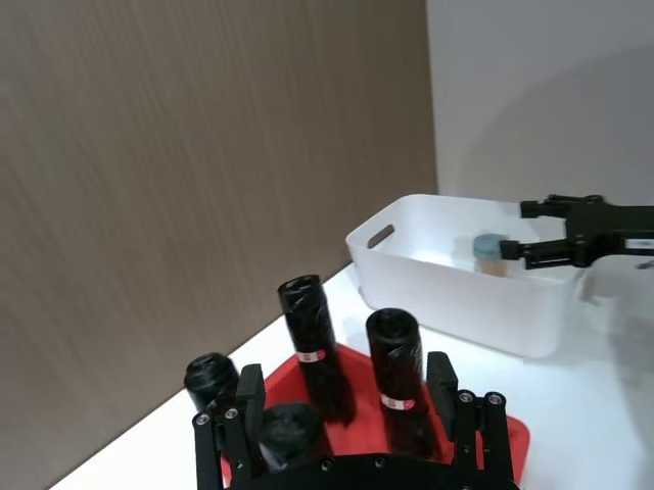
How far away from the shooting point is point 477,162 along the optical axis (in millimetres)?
843

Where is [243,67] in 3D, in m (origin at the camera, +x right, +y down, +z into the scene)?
(-0.110, -0.222, 0.518)

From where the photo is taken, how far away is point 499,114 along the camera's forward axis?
2.528ft

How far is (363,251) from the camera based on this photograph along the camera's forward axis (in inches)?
21.85

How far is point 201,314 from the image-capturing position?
543 millimetres

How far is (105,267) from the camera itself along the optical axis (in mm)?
443

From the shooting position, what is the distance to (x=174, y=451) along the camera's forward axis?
1.505 feet

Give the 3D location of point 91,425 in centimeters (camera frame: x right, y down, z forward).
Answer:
(-27.5, 21.5, 46.1)

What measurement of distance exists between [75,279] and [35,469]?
0.683ft

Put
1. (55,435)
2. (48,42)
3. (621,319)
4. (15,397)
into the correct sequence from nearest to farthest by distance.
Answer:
(48,42), (15,397), (55,435), (621,319)

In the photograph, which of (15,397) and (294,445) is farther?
(15,397)

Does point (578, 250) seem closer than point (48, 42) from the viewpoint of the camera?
Yes

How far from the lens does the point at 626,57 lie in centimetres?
60.6

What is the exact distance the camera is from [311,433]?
25.8 centimetres

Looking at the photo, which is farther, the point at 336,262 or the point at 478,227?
the point at 336,262

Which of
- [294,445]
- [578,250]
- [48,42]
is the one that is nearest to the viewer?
[294,445]

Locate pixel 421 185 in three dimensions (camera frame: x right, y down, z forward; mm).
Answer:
(202, -118, 879)

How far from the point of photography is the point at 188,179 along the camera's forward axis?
494mm

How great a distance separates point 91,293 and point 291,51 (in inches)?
16.00

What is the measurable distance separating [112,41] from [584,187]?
763 mm

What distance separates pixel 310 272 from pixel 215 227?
203 millimetres

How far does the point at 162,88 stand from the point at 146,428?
1.350 ft

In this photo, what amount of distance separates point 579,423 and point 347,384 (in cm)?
23.5
